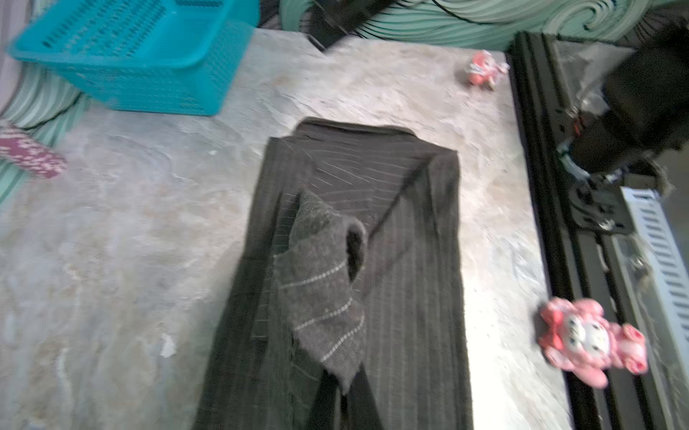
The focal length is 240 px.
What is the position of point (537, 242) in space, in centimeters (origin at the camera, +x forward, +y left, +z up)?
(29.4, -24.1, -2.5)

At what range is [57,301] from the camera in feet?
0.893

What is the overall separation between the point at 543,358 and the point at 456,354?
0.091 m

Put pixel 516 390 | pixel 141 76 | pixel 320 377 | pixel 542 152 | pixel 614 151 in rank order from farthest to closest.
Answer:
pixel 542 152 > pixel 141 76 > pixel 614 151 > pixel 516 390 > pixel 320 377

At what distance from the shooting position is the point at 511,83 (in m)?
0.423

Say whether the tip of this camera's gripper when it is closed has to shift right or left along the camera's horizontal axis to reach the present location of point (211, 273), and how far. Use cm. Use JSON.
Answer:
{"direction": "left", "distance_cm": 15.1}

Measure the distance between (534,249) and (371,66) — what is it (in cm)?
38.3

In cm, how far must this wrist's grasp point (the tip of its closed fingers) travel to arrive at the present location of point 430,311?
19.3

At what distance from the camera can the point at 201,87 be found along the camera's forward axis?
13.16 inches

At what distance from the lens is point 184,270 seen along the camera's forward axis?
28.6 centimetres

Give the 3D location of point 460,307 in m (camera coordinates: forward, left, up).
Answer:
(0.255, -0.128, -0.086)

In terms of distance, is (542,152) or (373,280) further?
(542,152)

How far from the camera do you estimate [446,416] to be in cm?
21.7

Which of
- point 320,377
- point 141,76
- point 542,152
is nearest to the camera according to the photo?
point 320,377

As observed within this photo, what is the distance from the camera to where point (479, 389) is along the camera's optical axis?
0.765 feet

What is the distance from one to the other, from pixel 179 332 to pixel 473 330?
1.029ft

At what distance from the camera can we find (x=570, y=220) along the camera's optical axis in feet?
0.973

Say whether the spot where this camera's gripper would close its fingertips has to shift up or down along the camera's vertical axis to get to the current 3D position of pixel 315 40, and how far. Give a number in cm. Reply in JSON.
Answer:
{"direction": "up", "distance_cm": 14.7}

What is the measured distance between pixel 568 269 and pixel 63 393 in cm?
54.9

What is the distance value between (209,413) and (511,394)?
0.281 meters

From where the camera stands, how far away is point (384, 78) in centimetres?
43.3

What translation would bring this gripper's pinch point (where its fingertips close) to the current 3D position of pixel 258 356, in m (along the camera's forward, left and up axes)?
(0.140, 0.079, -0.073)

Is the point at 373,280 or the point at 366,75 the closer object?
the point at 373,280

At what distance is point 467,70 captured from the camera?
0.404m

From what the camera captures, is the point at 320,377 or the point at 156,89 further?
the point at 156,89

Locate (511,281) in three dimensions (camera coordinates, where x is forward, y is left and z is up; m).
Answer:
(0.275, -0.196, -0.066)

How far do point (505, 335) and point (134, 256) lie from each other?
1.419 ft
